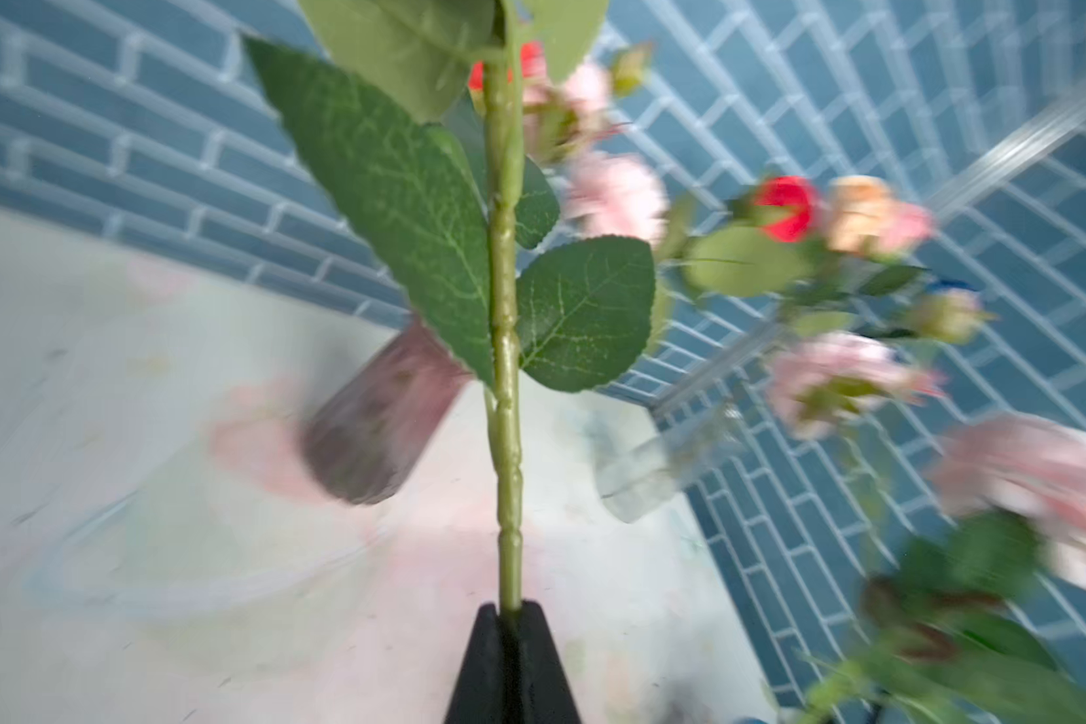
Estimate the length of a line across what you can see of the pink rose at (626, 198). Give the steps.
True size ≈ 7.2 cm
Edge pixels: (569, 191), (667, 203)
Size in pixels = √((667 - 569)² + (203 - 191)²) = 99 px
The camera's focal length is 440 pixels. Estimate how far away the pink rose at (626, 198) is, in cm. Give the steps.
Depth = focal length · true size / size in pixels = 440 · 7.2 / 99 = 32.0 cm
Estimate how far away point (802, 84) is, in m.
0.473
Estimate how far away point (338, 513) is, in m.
0.403
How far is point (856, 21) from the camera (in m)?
0.437
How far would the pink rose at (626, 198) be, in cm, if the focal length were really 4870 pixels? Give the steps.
Depth = focal length · true size / size in pixels = 4870 · 7.2 / 99 = 354.2 cm
